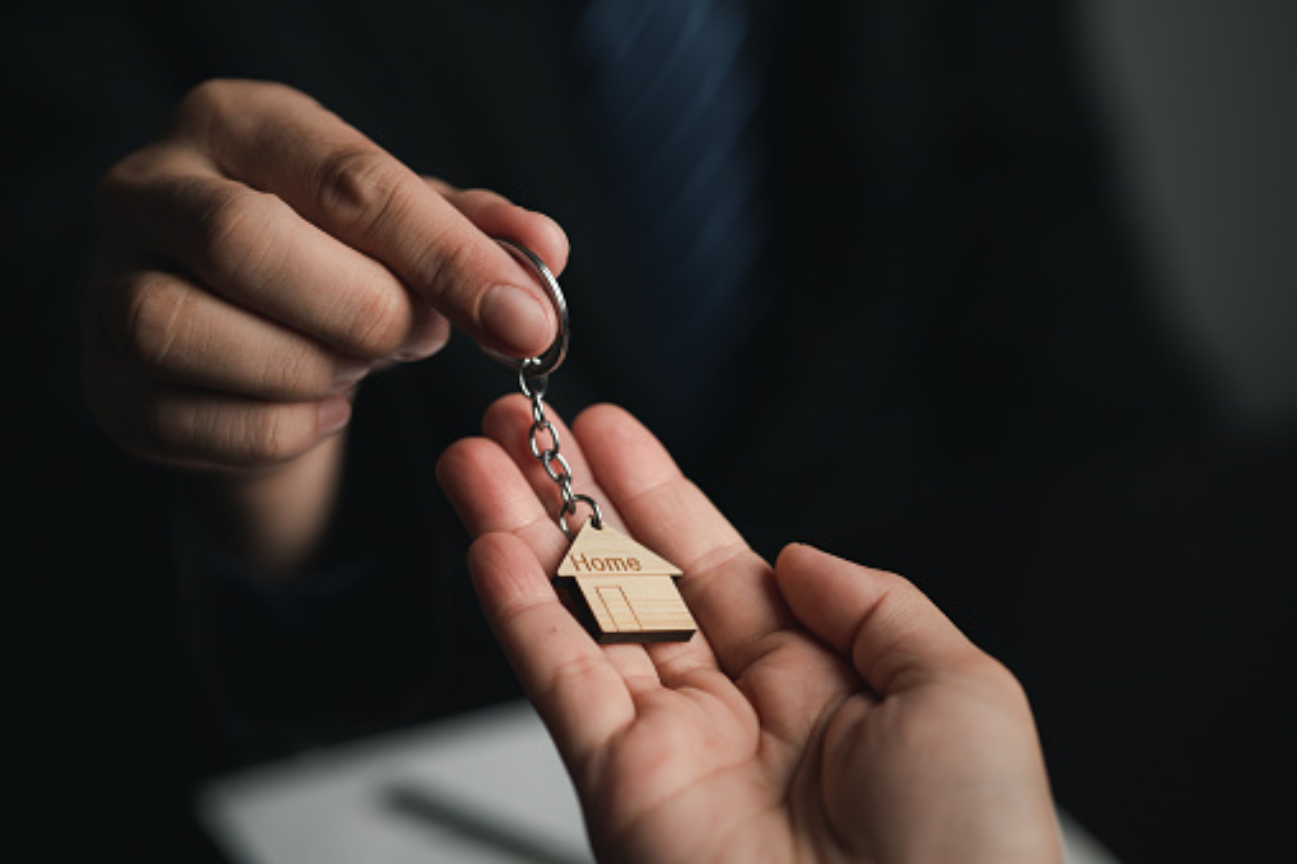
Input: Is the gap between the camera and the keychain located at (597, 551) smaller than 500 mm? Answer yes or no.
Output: Yes.
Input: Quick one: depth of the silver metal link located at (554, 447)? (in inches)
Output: Somewhere near 13.7 in.
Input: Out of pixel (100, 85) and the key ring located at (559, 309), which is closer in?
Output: the key ring located at (559, 309)
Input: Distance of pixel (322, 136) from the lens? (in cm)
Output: I'd estimate 32.8 cm.
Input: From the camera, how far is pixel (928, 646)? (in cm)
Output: It's 29.1 cm away.
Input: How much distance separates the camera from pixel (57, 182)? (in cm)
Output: Roughly 41.9 cm.
